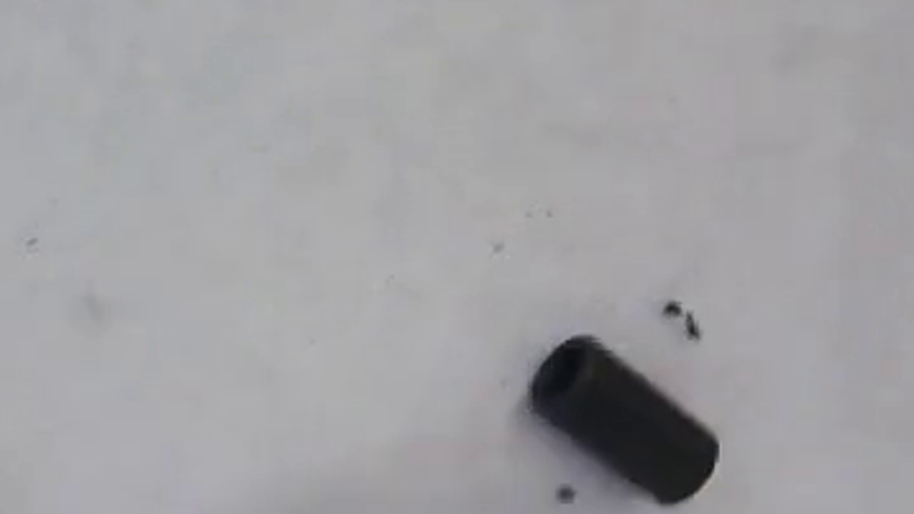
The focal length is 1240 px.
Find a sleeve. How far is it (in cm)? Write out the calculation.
Location: (628, 418)
Edges: (545, 361), (702, 481)
Span in the image = sqrt((702 - 545)^2 + (481 - 361)^2) = 198 px
Real span ≈ 4.1 cm
Distance from the camera = focal length * real span / span in the image = 1240 * 4.1 / 198 = 25.7 cm
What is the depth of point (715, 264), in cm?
26.5
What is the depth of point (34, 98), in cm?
22.5
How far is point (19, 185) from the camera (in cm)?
22.5
